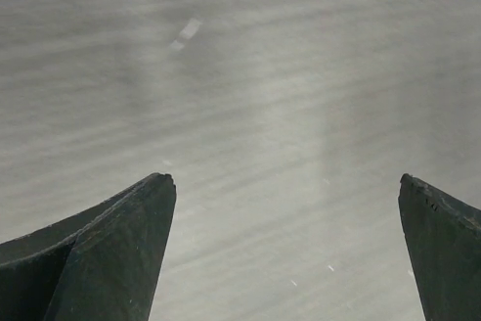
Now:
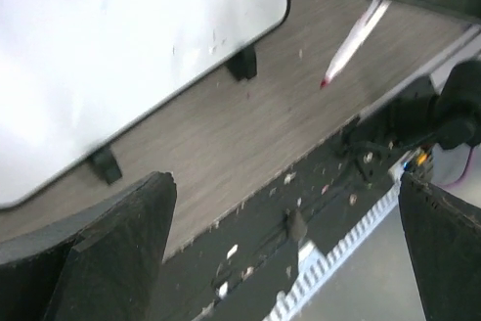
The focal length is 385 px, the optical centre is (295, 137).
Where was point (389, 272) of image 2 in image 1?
out of view
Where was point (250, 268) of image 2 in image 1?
out of view
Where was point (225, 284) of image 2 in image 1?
out of view
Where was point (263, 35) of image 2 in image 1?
out of view
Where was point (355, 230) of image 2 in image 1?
out of view
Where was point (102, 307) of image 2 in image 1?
on the gripper
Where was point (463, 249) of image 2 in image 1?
on the gripper
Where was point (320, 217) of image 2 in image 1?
out of view
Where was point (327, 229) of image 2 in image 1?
out of view
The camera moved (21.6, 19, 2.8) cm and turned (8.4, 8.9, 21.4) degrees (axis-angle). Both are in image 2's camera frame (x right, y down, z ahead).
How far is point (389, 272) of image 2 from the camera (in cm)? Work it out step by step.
Match in image 1: out of view, so can't triangulate
Depth by eye: about 47.4 cm
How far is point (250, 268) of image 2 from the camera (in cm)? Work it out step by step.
Match in image 1: out of view, so can't triangulate
Depth by eye: about 36.2 cm
